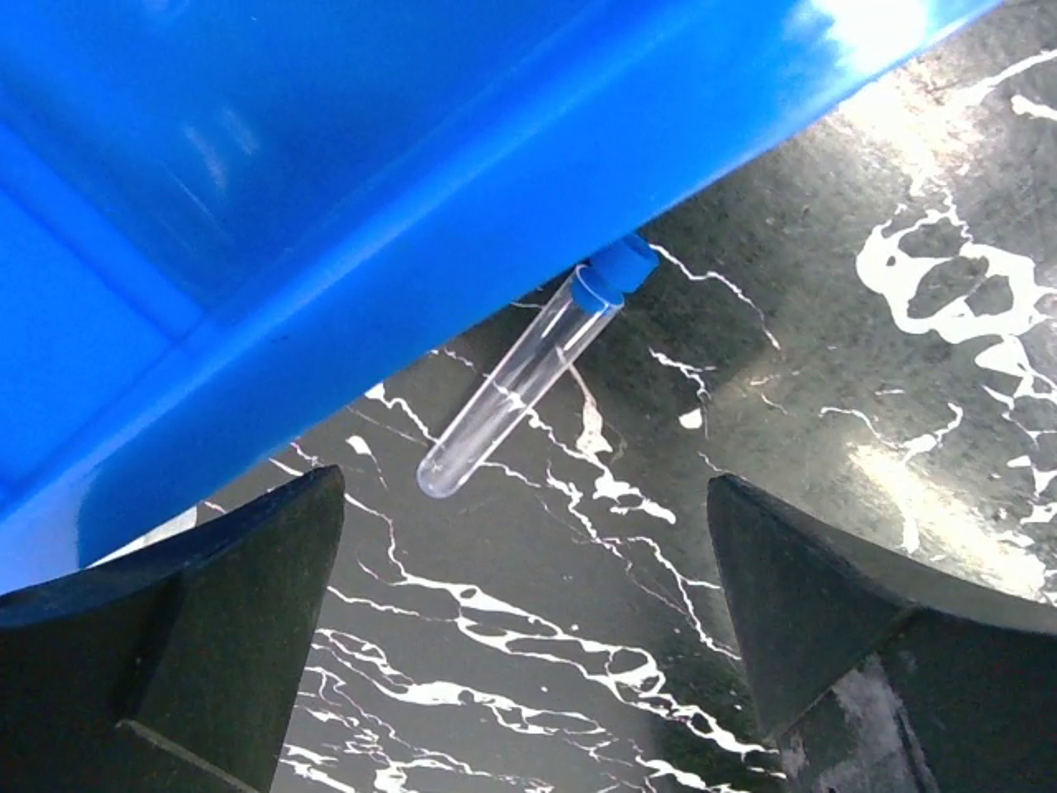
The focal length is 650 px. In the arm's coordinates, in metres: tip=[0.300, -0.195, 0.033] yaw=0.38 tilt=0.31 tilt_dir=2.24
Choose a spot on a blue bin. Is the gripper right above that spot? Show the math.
Blue bin: at (266, 199)
Where the gripper would land: (532, 425)
Offset right in the image ≈ -0.056 m
Offset up in the image ≈ 0.060 m
Image right, in the arm's axes = (cos(yaw), sin(yaw)) = (cos(0.38), sin(0.38)) = (0.929, 0.371)
Image up, in the arm's axes = (-sin(yaw), cos(yaw)) = (-0.371, 0.929)
Move = offset right × image right + offset up × image up = -0.056 × (0.929, 0.371) + 0.060 × (-0.371, 0.929) = (-0.074, 0.035) m
New position = tip + move = (0.300, -0.195) + (-0.074, 0.035) = (0.226, -0.160) m
Length of the move = √((-0.074)² + 0.035²) = 0.082 m
Lined up (within 0.02 m)? 0.082 ≥ 0.02, so no
